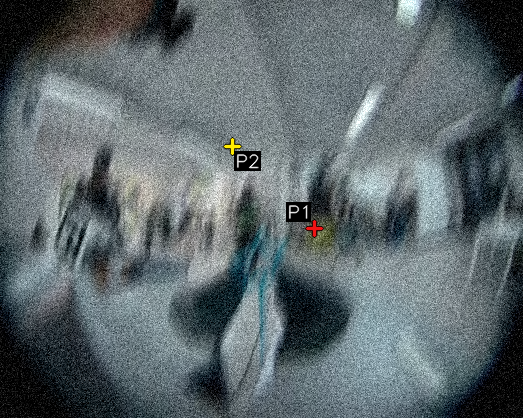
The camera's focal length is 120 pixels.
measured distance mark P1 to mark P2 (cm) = 293
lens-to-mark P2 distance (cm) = 303
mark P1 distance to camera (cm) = 272
